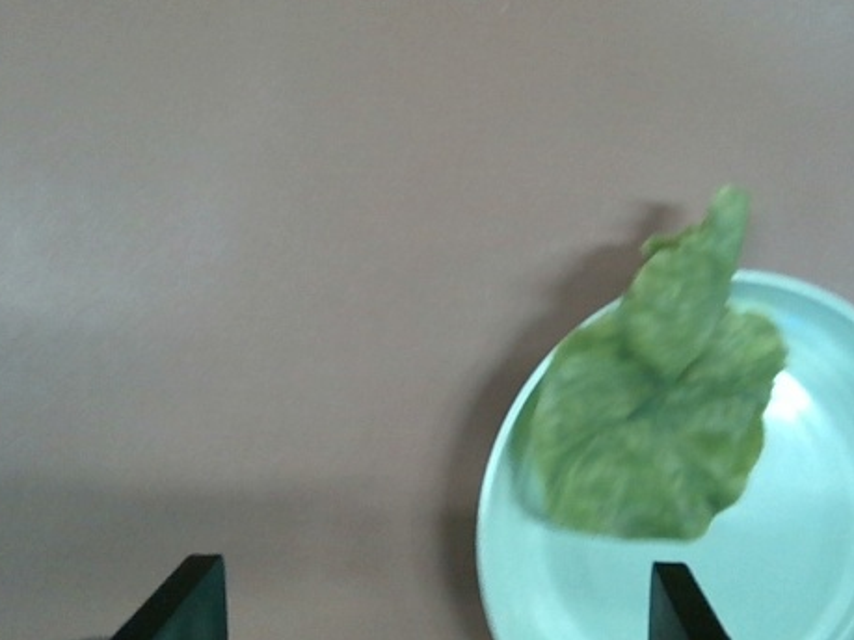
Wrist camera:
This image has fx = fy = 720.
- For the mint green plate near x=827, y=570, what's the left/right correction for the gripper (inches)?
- From here, 6 in right.
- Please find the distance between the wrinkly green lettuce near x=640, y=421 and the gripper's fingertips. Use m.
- roughly 0.14 m
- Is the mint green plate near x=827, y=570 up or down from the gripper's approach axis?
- It's down in the gripper's frame.
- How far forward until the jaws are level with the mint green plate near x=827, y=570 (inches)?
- Approximately 5 in.
